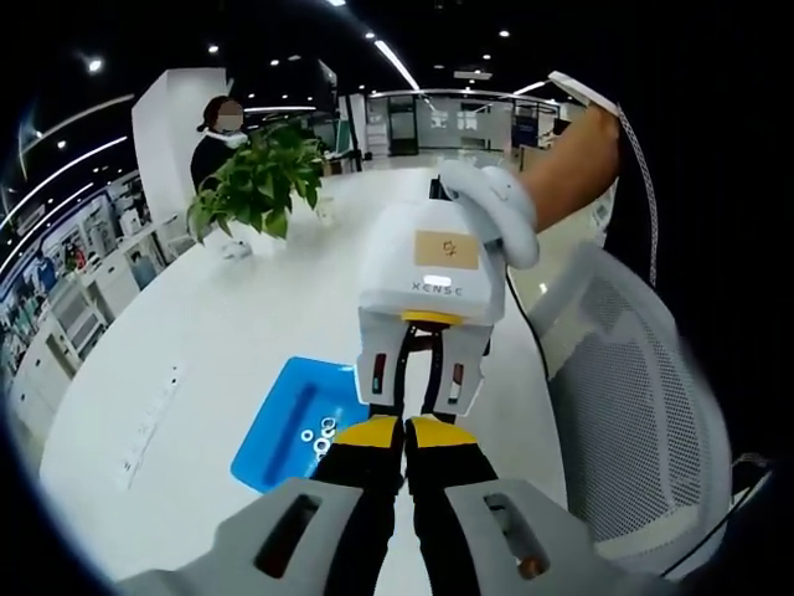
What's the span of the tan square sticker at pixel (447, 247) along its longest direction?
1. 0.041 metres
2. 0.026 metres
2. 0.026 metres

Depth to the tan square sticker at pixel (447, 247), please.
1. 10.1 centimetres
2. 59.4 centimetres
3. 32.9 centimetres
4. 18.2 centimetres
1. 10.1 centimetres

